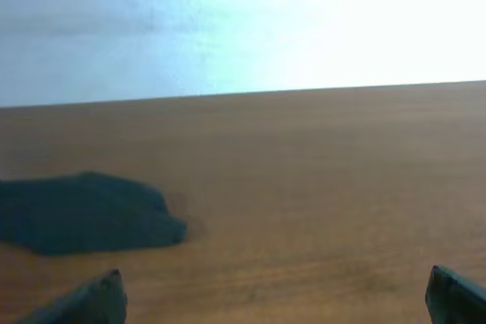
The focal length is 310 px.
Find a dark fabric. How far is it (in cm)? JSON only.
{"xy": [86, 211], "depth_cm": 29.5}
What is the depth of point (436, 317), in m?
0.090
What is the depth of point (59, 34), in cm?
50.2
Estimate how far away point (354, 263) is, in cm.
27.3
